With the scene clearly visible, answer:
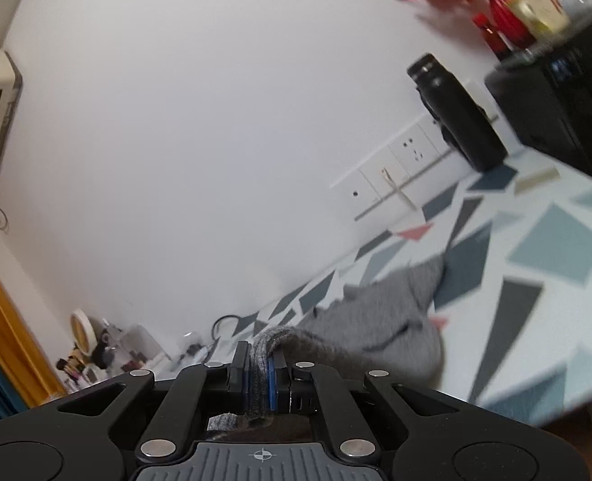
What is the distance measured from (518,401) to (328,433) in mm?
202

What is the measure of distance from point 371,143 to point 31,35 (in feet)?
4.62

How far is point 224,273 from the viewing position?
98.3 centimetres

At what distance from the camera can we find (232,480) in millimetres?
44

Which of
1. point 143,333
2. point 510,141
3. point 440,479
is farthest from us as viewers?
point 143,333

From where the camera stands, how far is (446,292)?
37.2cm

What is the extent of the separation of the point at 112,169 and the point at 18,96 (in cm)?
73.6

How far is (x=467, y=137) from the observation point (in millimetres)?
576

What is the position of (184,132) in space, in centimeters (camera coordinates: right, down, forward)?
(-29.6, -30.0, 85.0)

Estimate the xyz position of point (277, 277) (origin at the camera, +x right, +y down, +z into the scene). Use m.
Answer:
(-0.050, 0.103, 0.931)

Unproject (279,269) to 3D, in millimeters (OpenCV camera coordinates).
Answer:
(-46, 80, 919)

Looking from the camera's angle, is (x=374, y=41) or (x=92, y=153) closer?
(x=374, y=41)

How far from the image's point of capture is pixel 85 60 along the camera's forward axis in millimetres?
851

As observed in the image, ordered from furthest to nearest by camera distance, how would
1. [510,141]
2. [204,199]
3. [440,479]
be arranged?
[204,199]
[510,141]
[440,479]

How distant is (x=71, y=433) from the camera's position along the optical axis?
0.05 m

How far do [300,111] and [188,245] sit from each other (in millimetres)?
523

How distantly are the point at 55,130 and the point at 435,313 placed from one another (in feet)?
4.40

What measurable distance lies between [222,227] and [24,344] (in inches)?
52.87

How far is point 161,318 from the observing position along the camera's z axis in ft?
3.77

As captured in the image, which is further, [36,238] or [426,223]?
[36,238]

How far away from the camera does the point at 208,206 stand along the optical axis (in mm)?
915

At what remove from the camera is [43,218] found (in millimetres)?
1194
